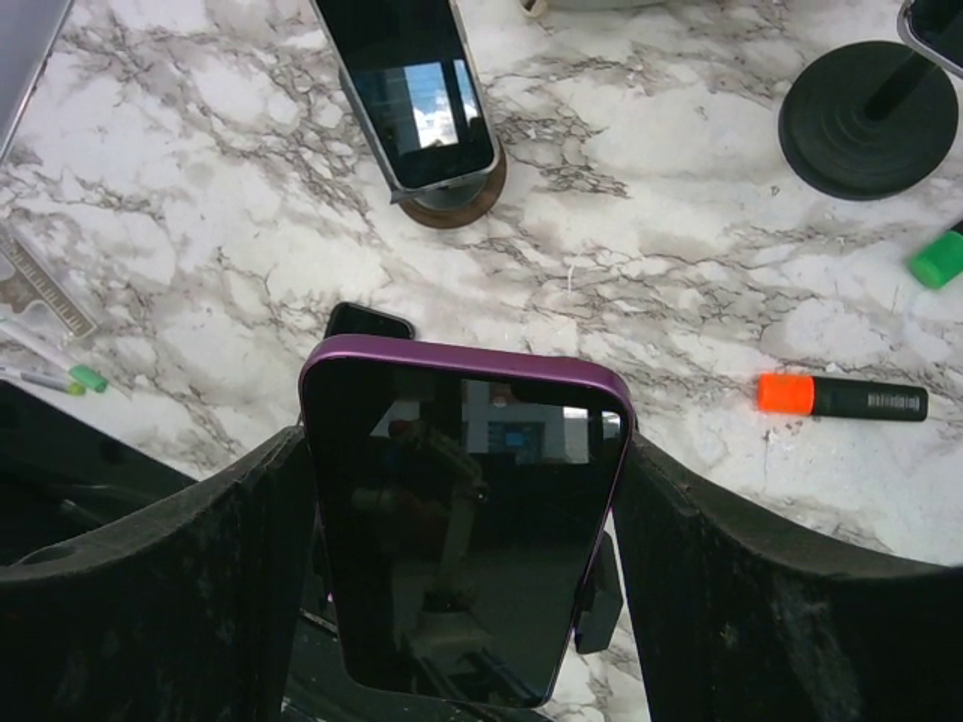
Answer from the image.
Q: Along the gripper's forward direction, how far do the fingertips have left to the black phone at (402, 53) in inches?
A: Approx. 10.9 inches
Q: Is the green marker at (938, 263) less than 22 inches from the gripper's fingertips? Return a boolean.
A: True
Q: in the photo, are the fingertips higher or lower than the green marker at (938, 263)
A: Lower
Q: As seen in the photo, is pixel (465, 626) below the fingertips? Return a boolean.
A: True
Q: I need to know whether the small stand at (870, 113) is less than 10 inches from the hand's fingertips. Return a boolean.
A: False
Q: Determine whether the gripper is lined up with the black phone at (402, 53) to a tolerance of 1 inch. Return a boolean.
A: False
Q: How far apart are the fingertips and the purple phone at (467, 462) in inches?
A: Approx. 0.6 inches
